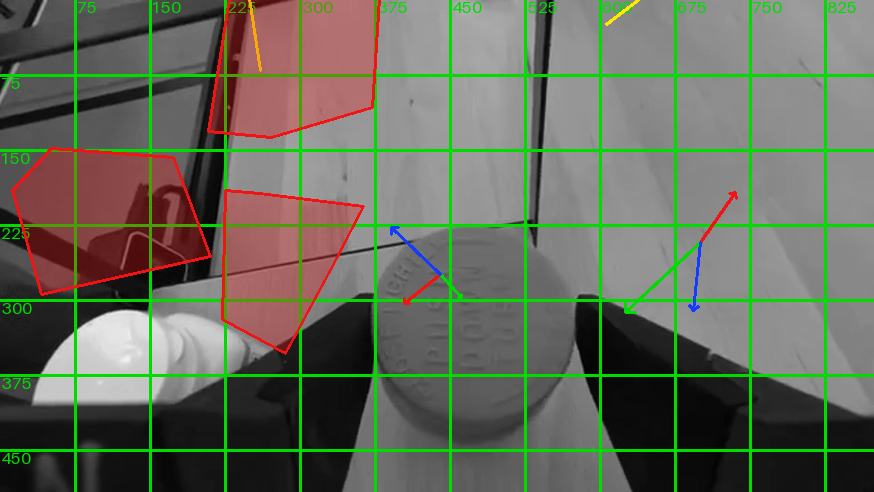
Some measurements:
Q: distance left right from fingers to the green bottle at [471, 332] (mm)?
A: 4 millimeters left
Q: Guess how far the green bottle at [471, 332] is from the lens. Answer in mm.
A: 89 millimeters
